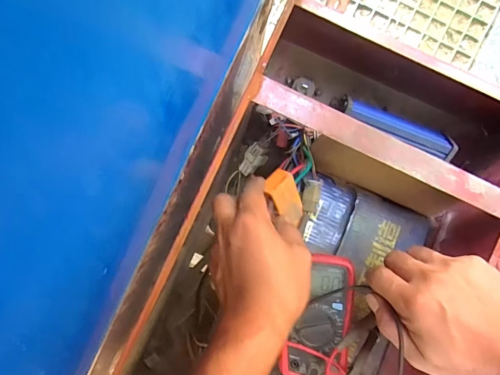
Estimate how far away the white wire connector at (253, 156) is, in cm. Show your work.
Opposite edges: (266, 142), (242, 174)
Actual size ≈ 5.6 cm
Apparent size = √((266 − 242)² + (174 − 142)²) = 40 px
Focal length ≈ 350 px
Depth = focal length × actual size ÷ apparent size = 350 × 5.6 ÷ 40 = 49.0 cm
